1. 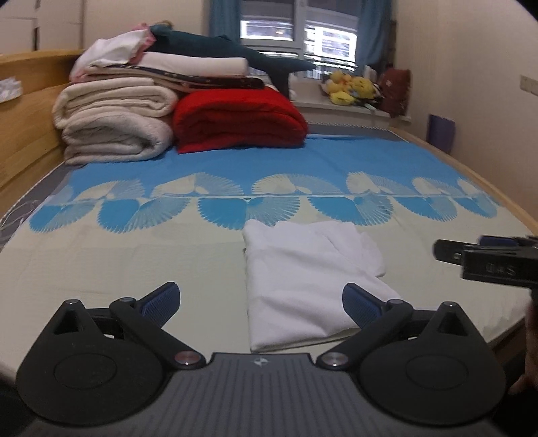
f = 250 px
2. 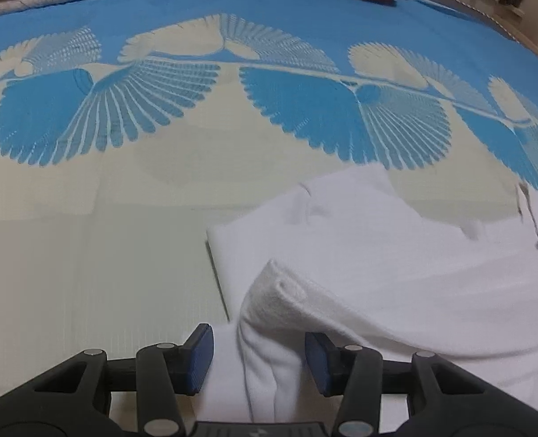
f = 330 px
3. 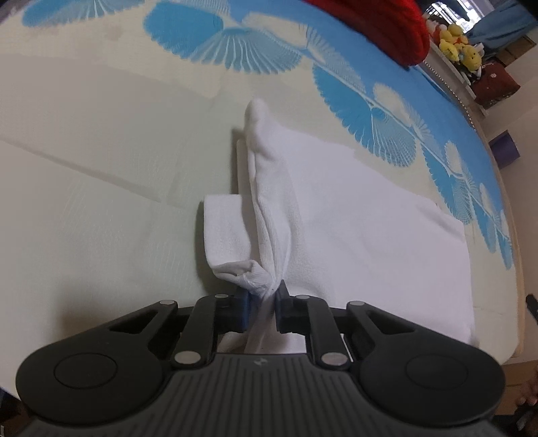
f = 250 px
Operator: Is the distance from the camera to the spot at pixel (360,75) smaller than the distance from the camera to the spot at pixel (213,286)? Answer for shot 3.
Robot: no
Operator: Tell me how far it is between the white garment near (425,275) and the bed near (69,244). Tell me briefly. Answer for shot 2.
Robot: About 25.5 cm, straight-line.
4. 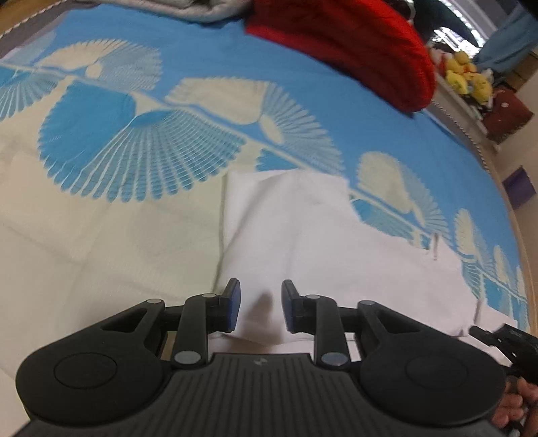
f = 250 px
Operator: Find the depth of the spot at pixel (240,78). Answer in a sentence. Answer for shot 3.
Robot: The spot at pixel (240,78) sits about 27.9 cm away.
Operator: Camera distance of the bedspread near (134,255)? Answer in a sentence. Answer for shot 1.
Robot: I'd estimate 48.3 cm.
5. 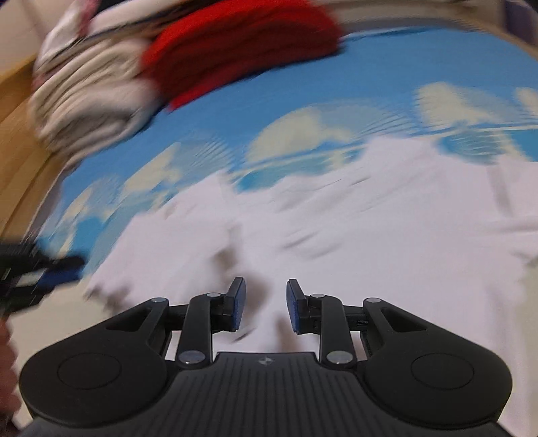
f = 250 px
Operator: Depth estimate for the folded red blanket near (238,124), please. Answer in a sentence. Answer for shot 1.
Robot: It's roughly 97.6 cm from the lens.
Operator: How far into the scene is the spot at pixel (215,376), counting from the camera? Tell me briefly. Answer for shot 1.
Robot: 5.3 cm or so.
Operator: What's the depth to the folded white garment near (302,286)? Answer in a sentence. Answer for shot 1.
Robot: I'd estimate 37.7 cm.
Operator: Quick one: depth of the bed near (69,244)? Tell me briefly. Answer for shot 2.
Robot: Looks like 20.5 cm.
